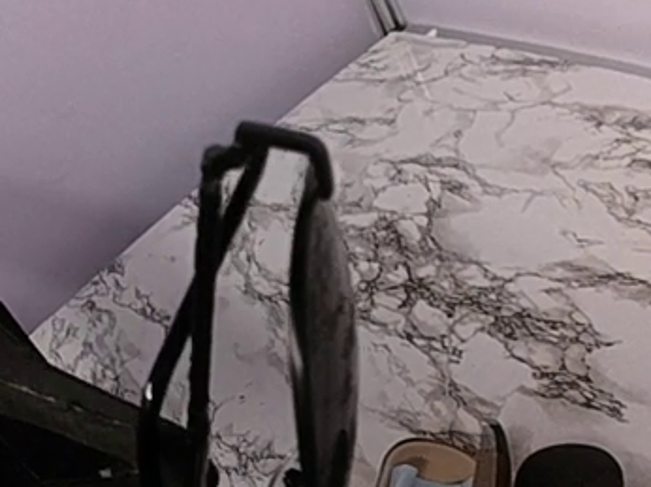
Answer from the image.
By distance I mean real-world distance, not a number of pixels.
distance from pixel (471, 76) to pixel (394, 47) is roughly 16.2 cm
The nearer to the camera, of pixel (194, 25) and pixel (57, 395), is pixel (57, 395).
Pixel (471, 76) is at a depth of 68.1 cm.
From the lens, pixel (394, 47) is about 81.0 cm away.
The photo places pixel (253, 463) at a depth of 43.7 cm.
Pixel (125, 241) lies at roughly 77.9 cm from the camera.
